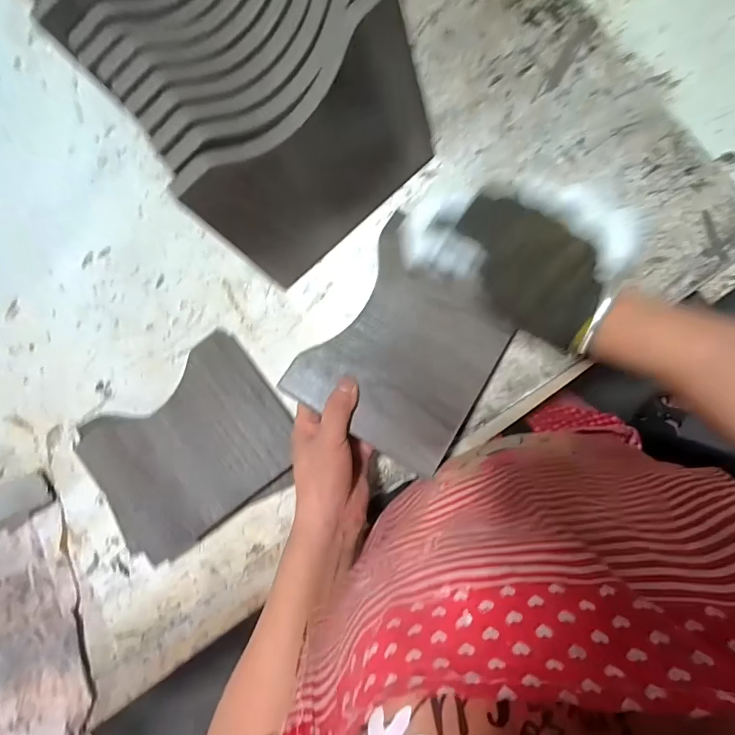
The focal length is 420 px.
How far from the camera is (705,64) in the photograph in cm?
39.0

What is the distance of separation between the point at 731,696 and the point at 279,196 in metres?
0.361

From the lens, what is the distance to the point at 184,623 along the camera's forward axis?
17.19 inches

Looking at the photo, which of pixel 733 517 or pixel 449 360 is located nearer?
pixel 733 517

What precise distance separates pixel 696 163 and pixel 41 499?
0.717 metres

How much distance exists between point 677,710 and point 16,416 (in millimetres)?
595

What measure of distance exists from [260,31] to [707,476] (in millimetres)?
383

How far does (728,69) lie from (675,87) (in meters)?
0.042

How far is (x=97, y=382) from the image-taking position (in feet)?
1.492

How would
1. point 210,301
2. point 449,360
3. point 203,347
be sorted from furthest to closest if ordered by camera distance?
point 210,301 → point 203,347 → point 449,360

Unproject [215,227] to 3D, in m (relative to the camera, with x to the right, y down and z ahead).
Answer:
(-0.113, -0.103, 0.321)

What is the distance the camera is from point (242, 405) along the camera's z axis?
396 mm

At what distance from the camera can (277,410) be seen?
0.394 m

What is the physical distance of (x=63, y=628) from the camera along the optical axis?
1.455ft

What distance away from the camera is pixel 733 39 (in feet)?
1.264

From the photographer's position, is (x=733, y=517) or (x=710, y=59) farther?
(x=710, y=59)

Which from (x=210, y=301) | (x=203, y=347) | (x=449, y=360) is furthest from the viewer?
(x=210, y=301)

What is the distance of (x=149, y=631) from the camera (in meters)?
0.444

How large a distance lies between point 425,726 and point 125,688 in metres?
0.478

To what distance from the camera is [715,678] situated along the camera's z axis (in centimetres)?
11.8

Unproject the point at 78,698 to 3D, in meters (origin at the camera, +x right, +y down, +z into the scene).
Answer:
(-0.314, 0.360, 0.448)

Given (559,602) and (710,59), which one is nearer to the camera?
(559,602)

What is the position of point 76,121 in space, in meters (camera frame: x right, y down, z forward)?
(-0.312, -0.262, 0.469)
